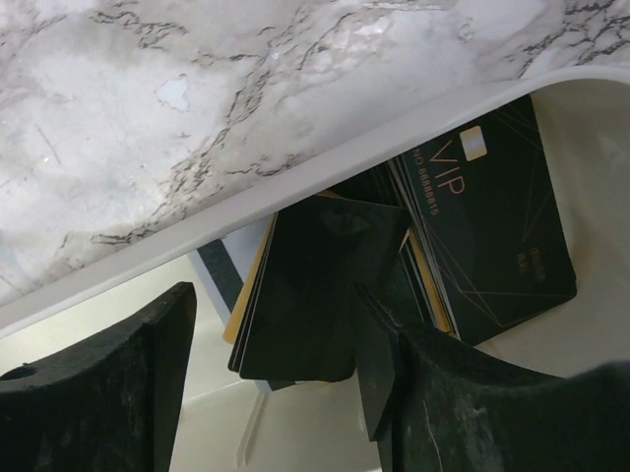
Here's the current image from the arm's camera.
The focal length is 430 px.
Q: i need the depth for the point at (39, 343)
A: Around 0.231 m.
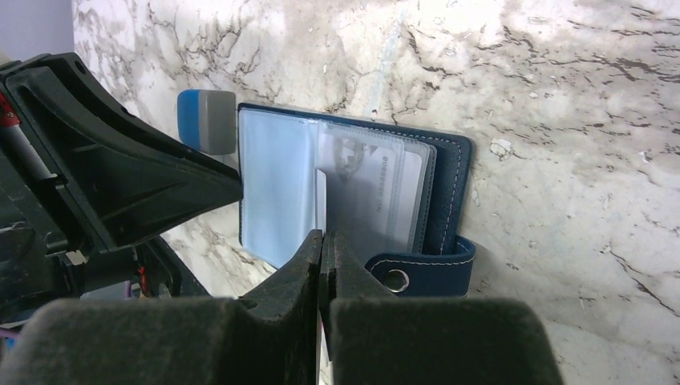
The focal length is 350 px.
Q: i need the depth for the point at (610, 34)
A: Around 0.106 m.
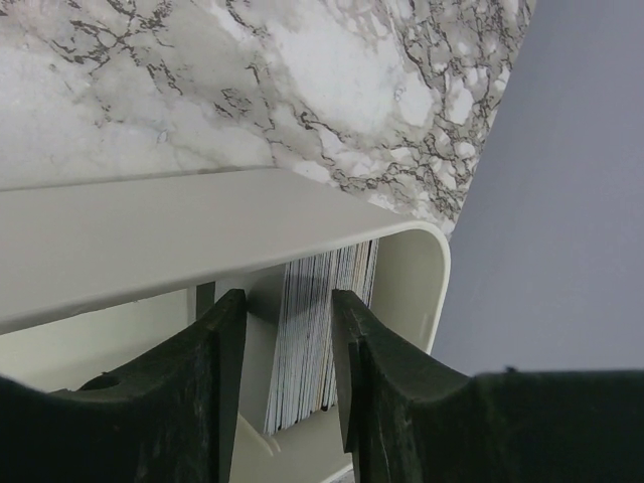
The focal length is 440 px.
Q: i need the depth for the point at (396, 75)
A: Around 0.220 m.
